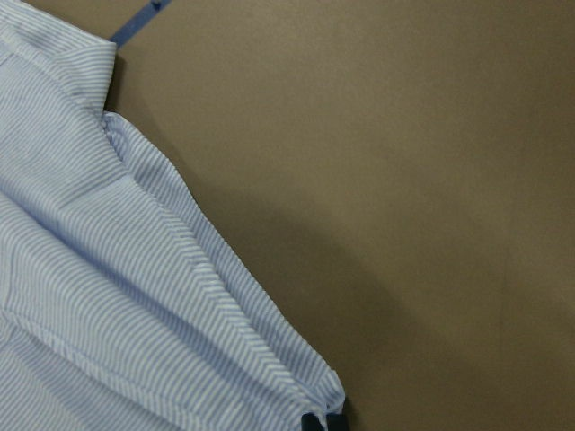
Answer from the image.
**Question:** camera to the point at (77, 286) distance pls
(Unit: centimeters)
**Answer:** About 18.6 cm.

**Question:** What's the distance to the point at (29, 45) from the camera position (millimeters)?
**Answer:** 230 mm, roughly.

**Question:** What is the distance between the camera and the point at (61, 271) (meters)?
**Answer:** 0.189 m from the camera.

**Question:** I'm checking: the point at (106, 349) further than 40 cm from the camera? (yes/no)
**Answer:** no

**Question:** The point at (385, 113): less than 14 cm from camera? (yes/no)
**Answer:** no

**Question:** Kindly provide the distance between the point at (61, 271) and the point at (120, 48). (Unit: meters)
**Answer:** My estimate is 0.124 m.

